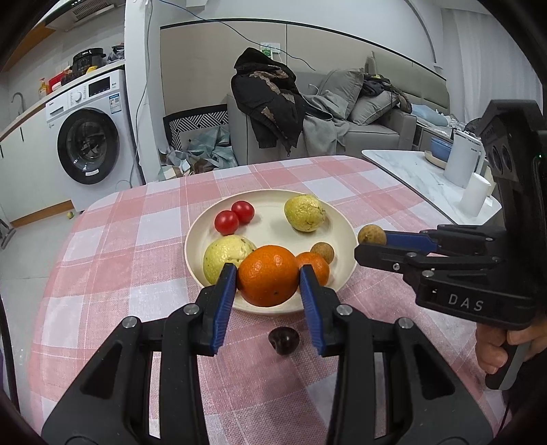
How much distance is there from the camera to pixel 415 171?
79.5cm

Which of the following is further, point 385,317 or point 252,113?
point 252,113

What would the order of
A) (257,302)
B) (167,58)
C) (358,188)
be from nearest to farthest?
(257,302) → (358,188) → (167,58)

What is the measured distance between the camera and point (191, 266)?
0.737 ft

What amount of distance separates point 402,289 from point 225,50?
2.374 meters

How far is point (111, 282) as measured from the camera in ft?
0.730

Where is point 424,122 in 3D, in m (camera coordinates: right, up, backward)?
(1.426, 0.844, -1.388)

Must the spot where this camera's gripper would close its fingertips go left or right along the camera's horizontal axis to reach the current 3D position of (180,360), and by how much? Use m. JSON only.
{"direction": "left", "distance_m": 0.027}

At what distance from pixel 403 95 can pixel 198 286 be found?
203.9cm

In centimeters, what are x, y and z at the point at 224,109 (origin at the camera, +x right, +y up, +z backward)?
(-39.5, 95.5, -171.1)

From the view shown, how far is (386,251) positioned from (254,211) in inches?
8.78

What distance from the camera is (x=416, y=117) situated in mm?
1368

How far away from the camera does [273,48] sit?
5.494ft

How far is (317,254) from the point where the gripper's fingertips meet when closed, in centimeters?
10.5

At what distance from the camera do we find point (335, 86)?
4.822 ft

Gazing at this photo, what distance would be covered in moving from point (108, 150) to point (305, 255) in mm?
1334

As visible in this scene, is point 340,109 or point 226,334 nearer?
point 226,334

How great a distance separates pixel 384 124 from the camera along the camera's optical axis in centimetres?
159.2

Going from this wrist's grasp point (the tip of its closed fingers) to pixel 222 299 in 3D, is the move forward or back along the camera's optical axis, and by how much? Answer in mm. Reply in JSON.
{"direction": "back", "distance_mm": 43}

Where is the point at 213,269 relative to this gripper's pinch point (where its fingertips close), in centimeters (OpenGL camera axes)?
(-5.4, -1.8, -6.7)

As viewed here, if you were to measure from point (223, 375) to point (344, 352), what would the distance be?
0.515ft

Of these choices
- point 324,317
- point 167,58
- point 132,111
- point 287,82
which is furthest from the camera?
point 167,58

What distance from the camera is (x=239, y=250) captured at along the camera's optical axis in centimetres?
20.4

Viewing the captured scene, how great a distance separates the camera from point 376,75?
1.447 metres

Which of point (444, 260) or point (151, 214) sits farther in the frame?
point (151, 214)

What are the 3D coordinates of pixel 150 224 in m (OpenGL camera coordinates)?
(-0.205, -0.016, -0.327)

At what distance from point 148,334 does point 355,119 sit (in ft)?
5.899
